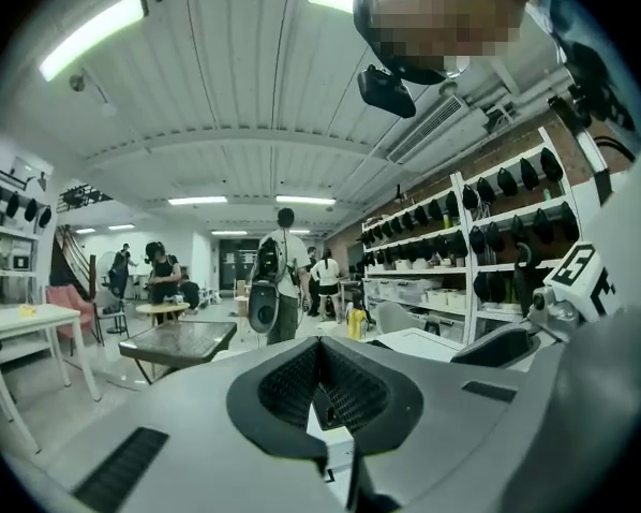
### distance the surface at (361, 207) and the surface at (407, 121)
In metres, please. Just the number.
2.80

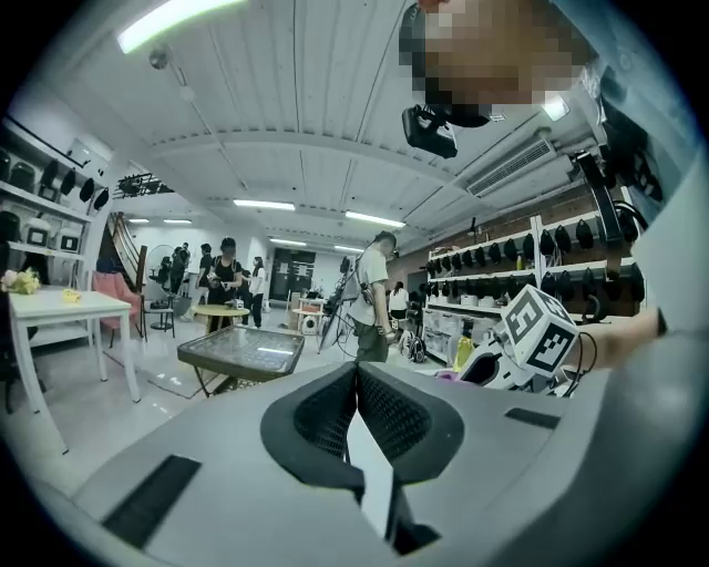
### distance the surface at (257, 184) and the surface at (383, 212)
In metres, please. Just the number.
2.74

